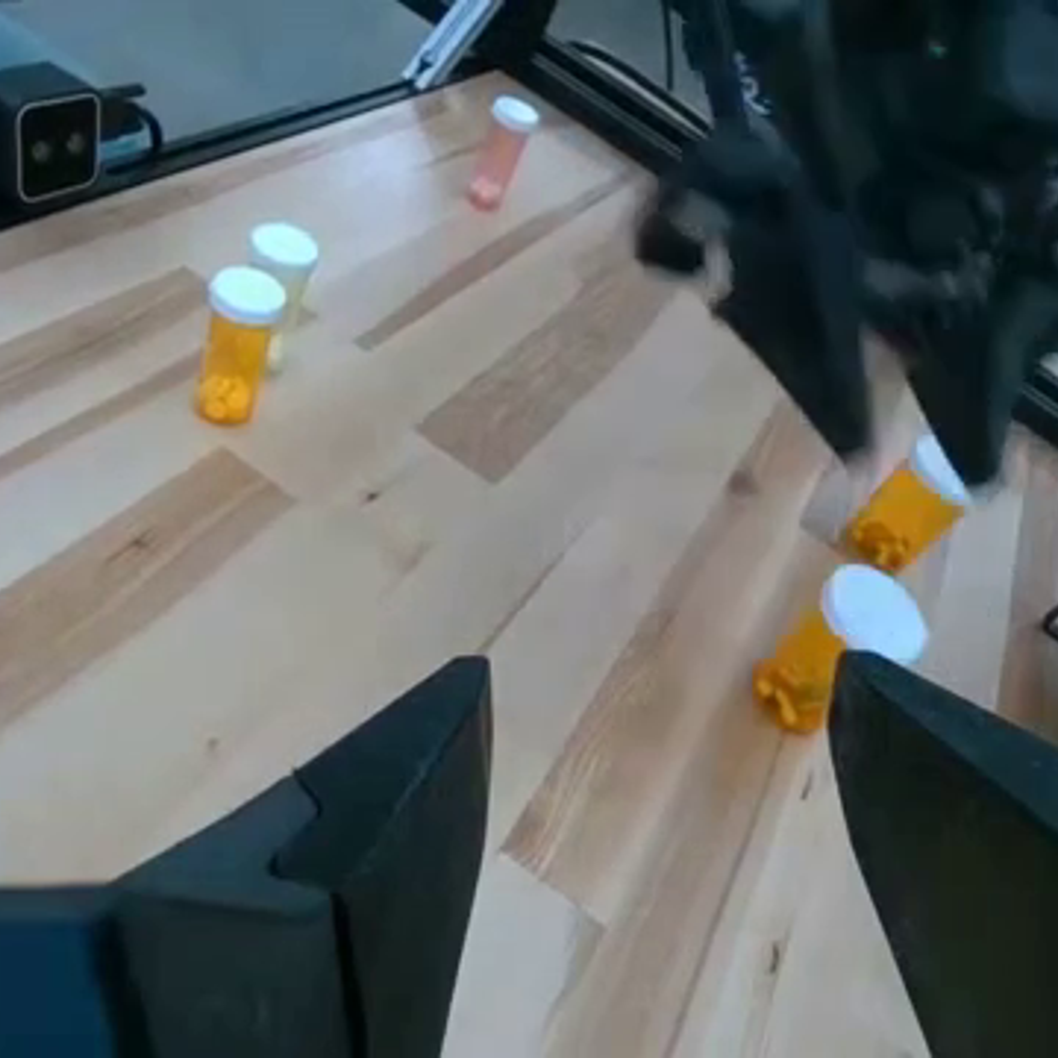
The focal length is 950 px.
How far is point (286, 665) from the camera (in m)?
0.325
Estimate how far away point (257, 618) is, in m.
0.332
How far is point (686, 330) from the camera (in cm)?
60.4
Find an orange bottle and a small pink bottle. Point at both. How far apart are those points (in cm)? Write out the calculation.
Orange bottle: pixel (248, 295), depth: about 34.6 cm
Small pink bottle: pixel (515, 116), depth: about 56.3 cm
Difference across the image: about 18.2 cm
Depth difference = 56.3 - 34.6 = 21.7 cm
Distance = sqrt(difference across the image^2 + depth difference^2) = sqrt(18.2^2 + 21.7^2) = 28.3 cm
